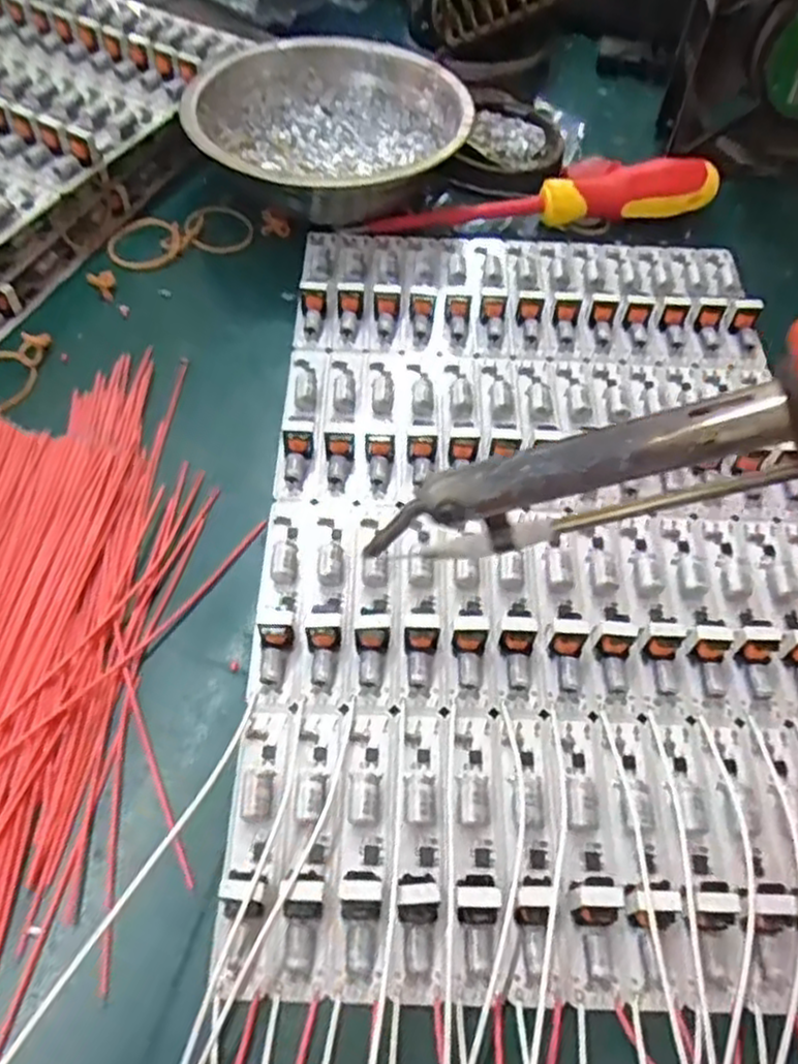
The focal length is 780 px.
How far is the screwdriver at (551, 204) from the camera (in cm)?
35.7
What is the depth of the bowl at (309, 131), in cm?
36.2
